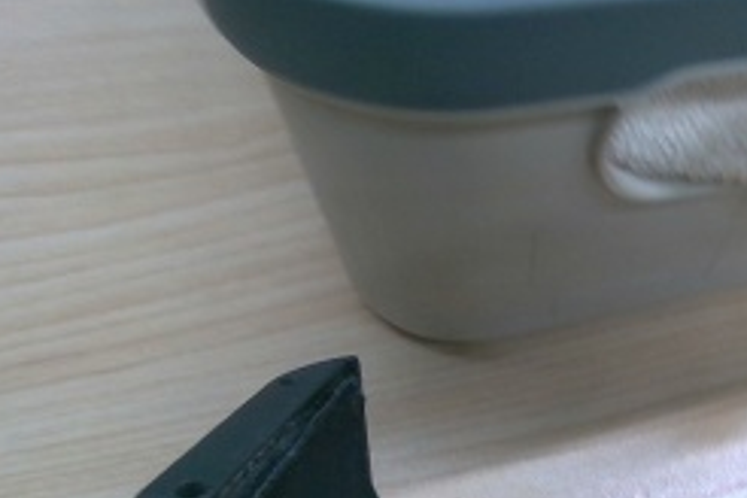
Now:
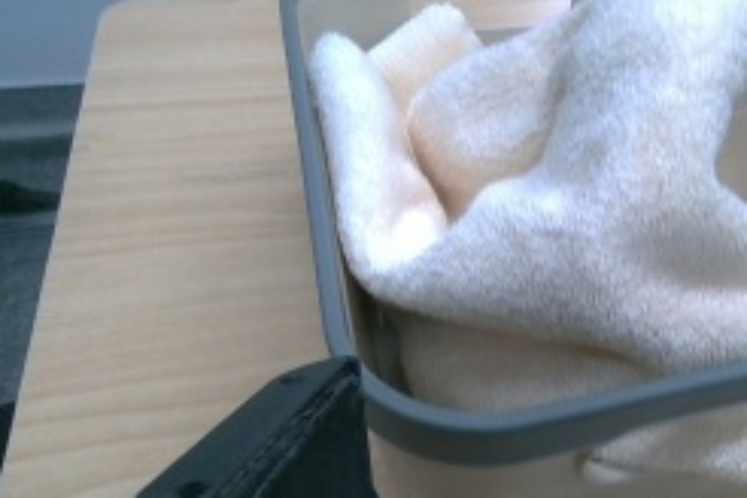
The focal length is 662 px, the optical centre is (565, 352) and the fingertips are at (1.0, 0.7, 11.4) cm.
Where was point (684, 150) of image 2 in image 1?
out of view
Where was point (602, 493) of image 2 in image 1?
[628, 230]
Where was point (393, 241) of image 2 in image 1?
out of view
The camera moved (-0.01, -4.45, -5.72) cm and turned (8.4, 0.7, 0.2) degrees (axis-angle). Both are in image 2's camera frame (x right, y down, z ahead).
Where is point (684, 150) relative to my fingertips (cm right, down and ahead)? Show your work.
Same point in image 1: out of view, so can't triangulate
Depth ≈ 14.6 cm
Right of the camera = (x − centre x) × depth / focal length = (684 − 565) × 14.6 / 662 = 2.6 cm
Down from the camera = (y − centre y) × depth / focal length = (150 − 352) × 14.6 / 662 = -4.5 cm
From the fingertips = (right, down, depth) − fingertips = (2.6, -4.5, 14.6) − (1.0, 0.7, 11.4) = (1.6, -5.2, 3.2) cm
Between the fingers? no
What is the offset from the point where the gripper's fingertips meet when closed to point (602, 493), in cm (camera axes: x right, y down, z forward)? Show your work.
Same point in image 1: (628, 230)
Lens distortion: small
With the camera's turn undone = (628, 230) rotated by (-8.4, -0.7, -0.2) degrees = (619, 328)
Disparity in y = 328 − 493 = -165 px
Pixels from centre = 328 − 352 = -24 px
Depth = (focal length × move down − pixels from centre × move ahead) / disparity = (662 × (-4.45) − (-24) × (-5.72)) / (-165) = (-2945.9 − 137.28) / (-165) = -3083.18 / (-165) = 18.7 cm
Right of the camera = (x − centre x) × depth / focal length = (602 − 565) × 18.7 / 662 = 1.0 cm
Down from the camera = (y − centre y) × depth / focal length = (493 − 352) × 18.7 / 662 = 4.0 cm
From the fingertips = (right, down, depth) − fingertips = (1.0, 4.0, 18.7) − (1.0, 0.7, 11.4) = (0.0, 3.3, 7.3) cm
Between the fingers? no
